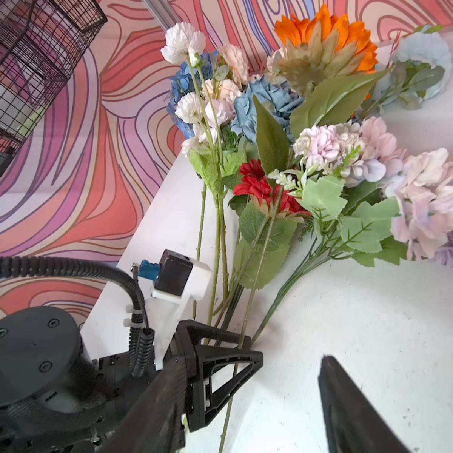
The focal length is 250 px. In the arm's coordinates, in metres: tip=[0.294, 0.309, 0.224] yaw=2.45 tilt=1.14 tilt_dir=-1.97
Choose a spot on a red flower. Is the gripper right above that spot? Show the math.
Red flower: at (255, 186)
Spot straight below the gripper: (364, 391)
Gap right in the picture ≈ -0.042 m
Gap up in the picture ≈ 0.165 m
Picture right, in the arm's axes = (cos(yaw), sin(yaw)) = (cos(2.45), sin(2.45)) = (-0.770, 0.638)
Picture up, in the arm's axes = (-sin(yaw), cos(yaw)) = (-0.638, -0.770)
Move = gap right × picture right + gap up × picture up = -0.042 × (-0.770, 0.638) + 0.165 × (-0.638, -0.770) = (-0.073, -0.154) m
Target = tip + move = (0.294, 0.309) + (-0.073, -0.154) = (0.221, 0.155) m
Distance to move = √((-0.073)² + (-0.154)²) = 0.170 m
Lined up (within 0.02 m)? 0.170 ≥ 0.02, so no
